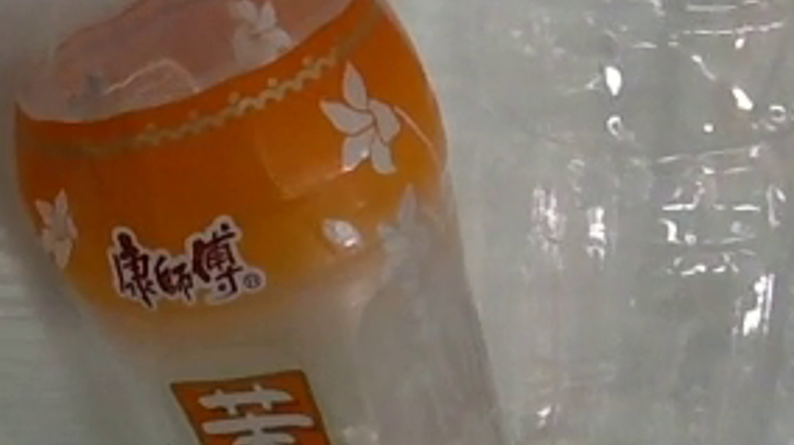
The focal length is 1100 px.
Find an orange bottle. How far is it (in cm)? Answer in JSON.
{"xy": [230, 141], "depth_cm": 14.0}
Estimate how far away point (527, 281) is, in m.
0.23
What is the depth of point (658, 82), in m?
0.20
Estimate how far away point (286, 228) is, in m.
0.14
